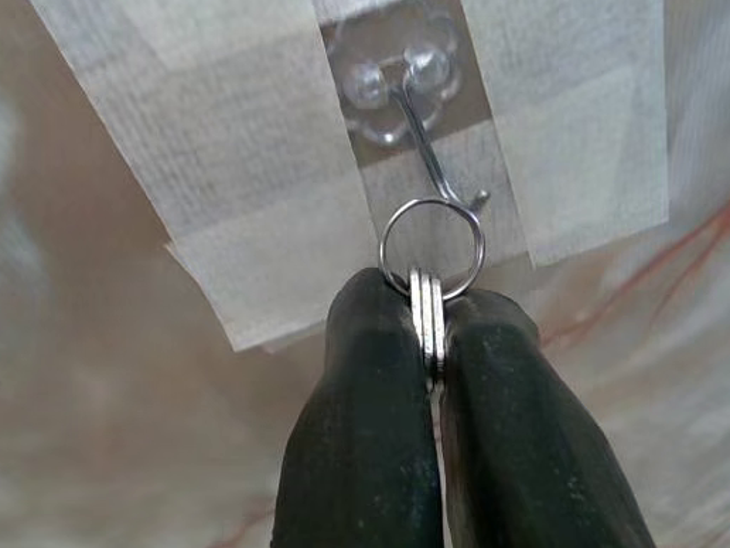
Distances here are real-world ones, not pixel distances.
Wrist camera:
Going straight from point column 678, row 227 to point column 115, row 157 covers 0.124 m.
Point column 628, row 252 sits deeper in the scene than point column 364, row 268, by 0.020 m.
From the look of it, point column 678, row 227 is 0.134 m from the camera.
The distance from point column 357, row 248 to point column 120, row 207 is 0.043 m.
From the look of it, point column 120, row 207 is 0.095 m from the camera.
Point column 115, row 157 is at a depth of 0.089 m.
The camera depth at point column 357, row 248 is 0.111 m.
